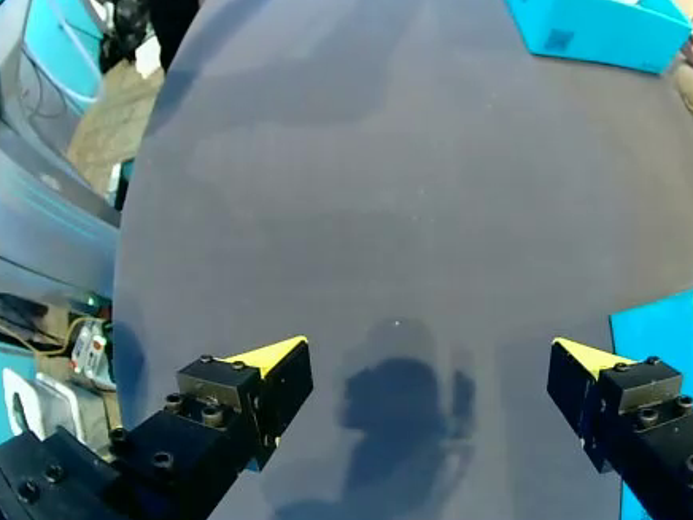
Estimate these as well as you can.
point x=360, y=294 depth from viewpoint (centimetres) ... 35
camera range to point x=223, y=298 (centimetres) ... 37
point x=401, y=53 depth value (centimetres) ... 42
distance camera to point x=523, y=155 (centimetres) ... 36
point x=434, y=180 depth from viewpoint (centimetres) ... 37
